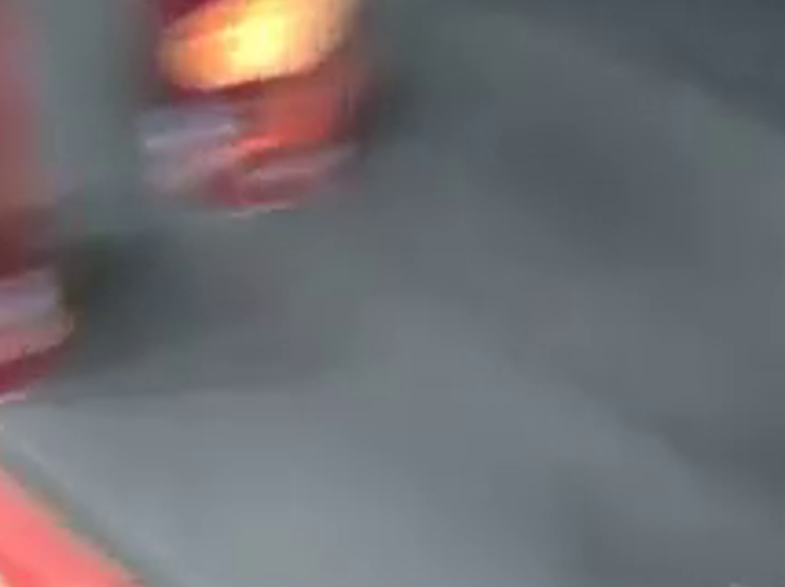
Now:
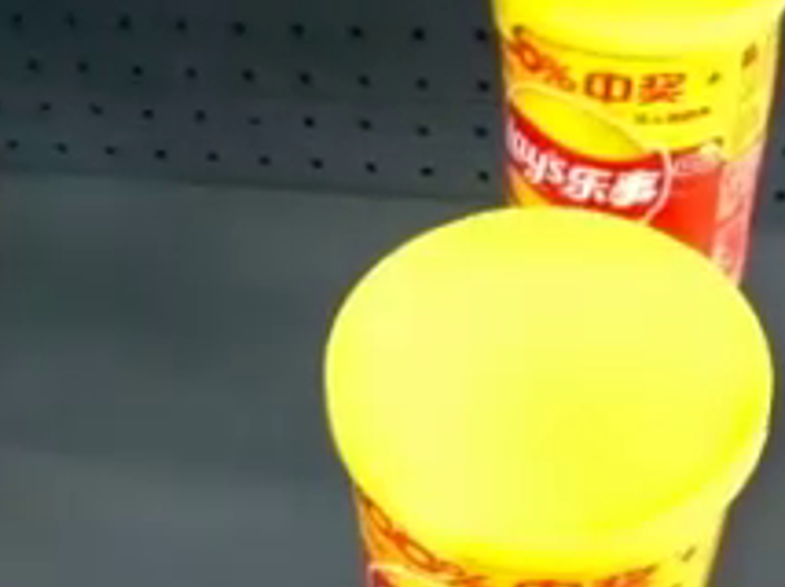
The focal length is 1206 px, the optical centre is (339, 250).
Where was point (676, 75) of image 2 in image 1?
out of view
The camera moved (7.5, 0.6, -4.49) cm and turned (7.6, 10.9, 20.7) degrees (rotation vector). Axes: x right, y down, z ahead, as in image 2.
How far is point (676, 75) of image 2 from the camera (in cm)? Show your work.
Match in image 1: out of view, so can't triangulate
Estimated depth ~ 24.6 cm
